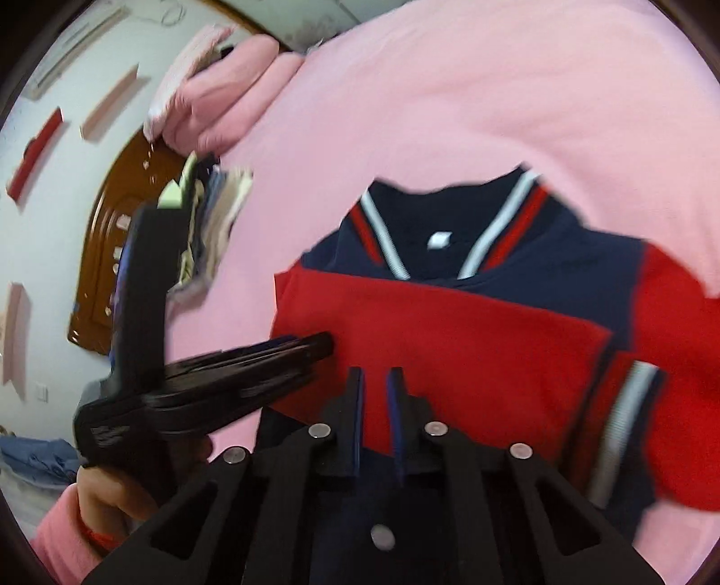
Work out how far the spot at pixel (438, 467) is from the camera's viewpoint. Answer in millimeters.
Looks like 68 mm.
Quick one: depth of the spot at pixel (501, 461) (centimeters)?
That's 6.7 cm.
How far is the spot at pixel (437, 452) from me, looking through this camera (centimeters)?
7.3 cm or so.
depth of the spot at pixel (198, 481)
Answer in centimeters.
About 5.5 cm from the camera.
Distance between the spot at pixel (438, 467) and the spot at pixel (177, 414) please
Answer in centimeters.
10.6 cm
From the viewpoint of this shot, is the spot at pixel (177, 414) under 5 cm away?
no
